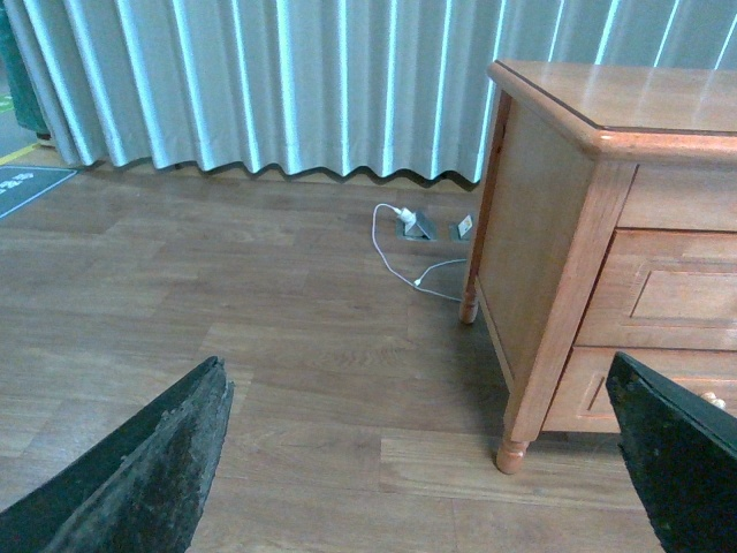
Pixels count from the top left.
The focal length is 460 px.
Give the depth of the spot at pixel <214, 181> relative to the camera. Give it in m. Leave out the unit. 1.674
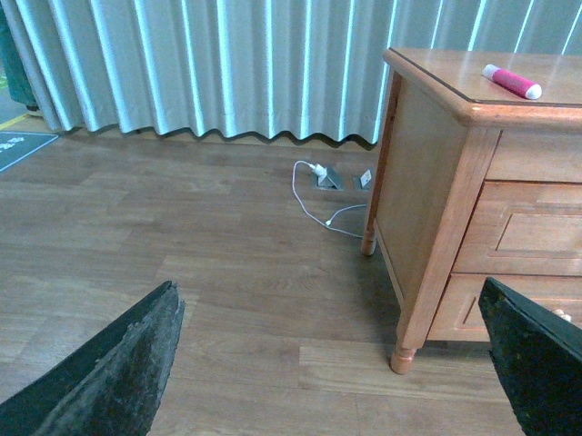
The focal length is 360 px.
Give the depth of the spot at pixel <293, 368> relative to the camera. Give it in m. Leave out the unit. 0.700
